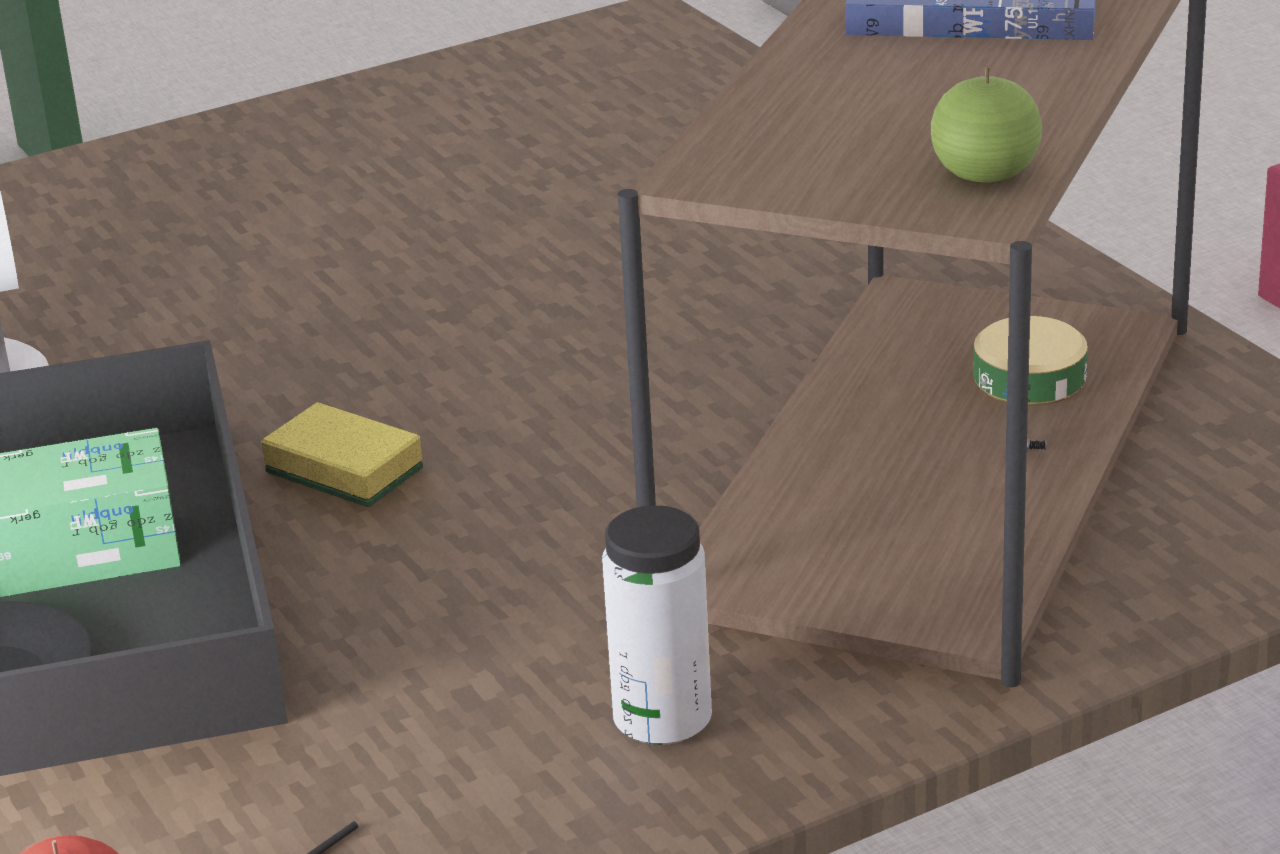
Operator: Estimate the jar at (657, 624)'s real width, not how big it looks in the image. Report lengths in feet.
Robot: 0.2 feet
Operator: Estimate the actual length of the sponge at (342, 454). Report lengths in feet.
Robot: 0.4 feet
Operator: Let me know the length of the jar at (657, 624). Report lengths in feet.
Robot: 0.5 feet
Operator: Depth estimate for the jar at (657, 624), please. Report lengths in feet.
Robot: 5.5 feet
